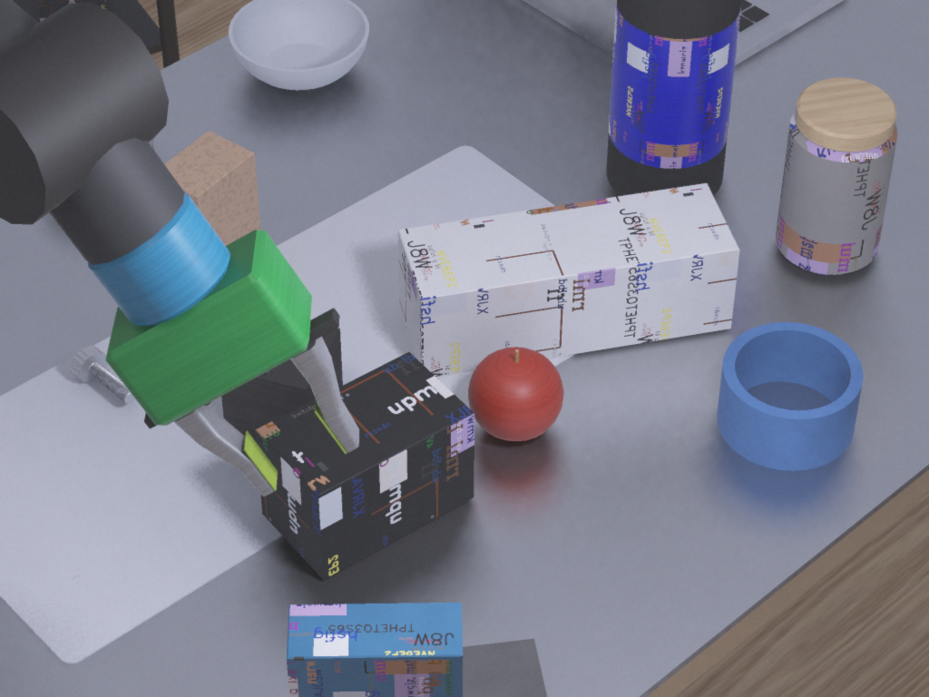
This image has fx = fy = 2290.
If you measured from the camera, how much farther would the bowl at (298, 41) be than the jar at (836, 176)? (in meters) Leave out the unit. 0.26
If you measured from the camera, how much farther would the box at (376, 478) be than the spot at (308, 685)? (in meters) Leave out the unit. 0.21
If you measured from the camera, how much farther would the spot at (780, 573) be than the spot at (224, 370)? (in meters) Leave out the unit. 0.32
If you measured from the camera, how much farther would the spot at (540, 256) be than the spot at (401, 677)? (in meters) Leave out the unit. 0.35
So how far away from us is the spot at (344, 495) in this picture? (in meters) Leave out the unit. 1.40
